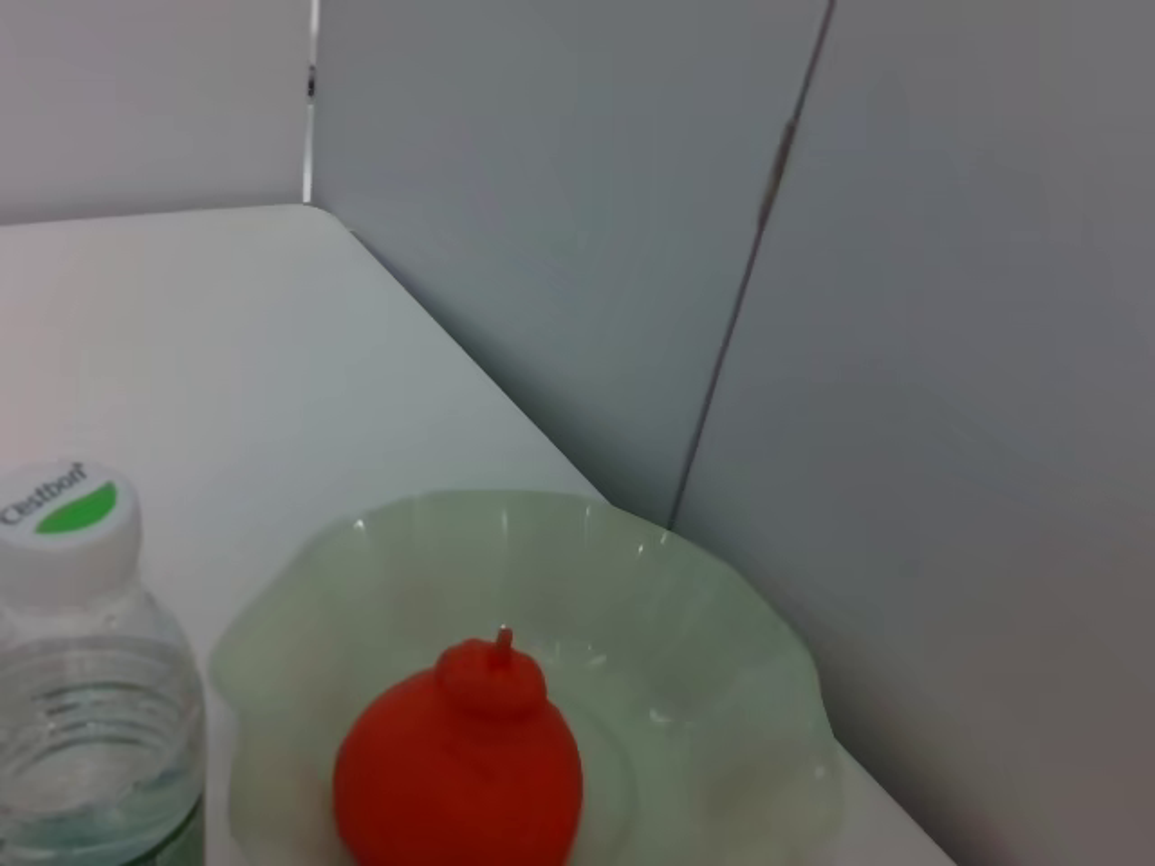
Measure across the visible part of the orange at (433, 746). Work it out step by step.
Physical size ≈ 8.0 cm
Endpoints: (340, 746), (576, 746)
Size in pixels = 576 − 340 = 236 px
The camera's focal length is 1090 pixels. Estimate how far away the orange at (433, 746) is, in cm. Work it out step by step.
Depth = focal length × physical size / size in pixels = 1090 × 8.0 / 236 = 36.9 cm
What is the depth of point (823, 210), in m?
0.449
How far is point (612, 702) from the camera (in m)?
0.453
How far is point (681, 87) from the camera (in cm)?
49.7
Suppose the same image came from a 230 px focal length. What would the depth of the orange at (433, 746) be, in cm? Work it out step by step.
Depth = focal length × physical size / size in pixels = 230 × 8.0 / 236 = 7.8 cm
